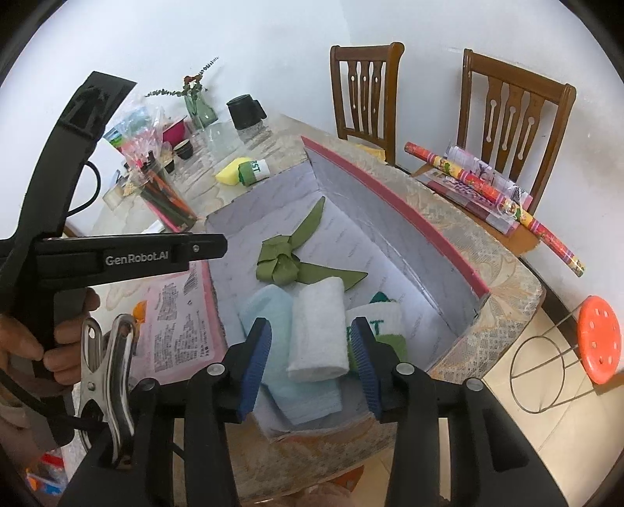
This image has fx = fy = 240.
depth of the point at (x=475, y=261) Looks like 215 mm.
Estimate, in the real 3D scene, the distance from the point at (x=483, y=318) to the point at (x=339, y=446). About 170 mm.
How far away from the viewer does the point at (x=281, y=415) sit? Around 152 mm.
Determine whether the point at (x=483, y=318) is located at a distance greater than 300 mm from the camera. no
